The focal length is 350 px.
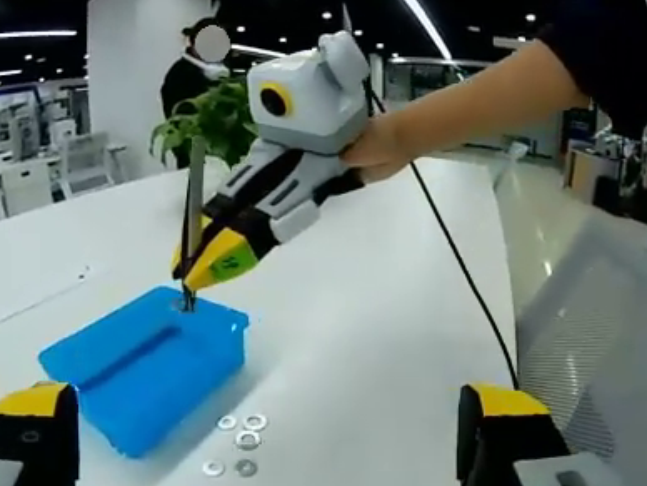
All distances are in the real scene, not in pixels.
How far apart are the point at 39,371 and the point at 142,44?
3374mm

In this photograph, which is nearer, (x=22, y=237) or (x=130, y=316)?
(x=130, y=316)

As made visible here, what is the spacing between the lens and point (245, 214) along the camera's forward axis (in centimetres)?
22.8

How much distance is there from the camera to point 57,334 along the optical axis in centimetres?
32.0

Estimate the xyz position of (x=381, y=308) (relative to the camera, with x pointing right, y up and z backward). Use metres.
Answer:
(0.074, -0.082, -0.439)

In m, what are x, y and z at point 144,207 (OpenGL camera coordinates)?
(-0.463, 0.090, -0.827)

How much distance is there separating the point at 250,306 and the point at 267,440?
0.680ft

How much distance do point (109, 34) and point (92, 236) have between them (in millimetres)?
3396

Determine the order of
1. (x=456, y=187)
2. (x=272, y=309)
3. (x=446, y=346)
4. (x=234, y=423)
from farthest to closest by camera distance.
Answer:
(x=456, y=187)
(x=272, y=309)
(x=446, y=346)
(x=234, y=423)

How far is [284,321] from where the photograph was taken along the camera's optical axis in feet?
1.32

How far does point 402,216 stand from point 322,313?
17.67 inches

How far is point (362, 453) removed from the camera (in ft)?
0.77

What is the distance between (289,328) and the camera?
1.279 ft

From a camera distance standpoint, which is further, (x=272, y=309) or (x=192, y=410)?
(x=272, y=309)

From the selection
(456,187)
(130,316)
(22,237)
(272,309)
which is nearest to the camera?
(130,316)

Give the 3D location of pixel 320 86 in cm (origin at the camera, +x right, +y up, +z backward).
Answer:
(0.1, 10.2, -21.5)

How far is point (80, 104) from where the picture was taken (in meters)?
4.47

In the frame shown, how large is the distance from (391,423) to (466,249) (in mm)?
438

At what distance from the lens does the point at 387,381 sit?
0.31m

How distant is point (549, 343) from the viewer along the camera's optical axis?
348 mm

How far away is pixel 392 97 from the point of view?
224.54 inches

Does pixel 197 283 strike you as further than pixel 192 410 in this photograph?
No

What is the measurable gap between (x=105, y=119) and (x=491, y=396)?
153.53 inches
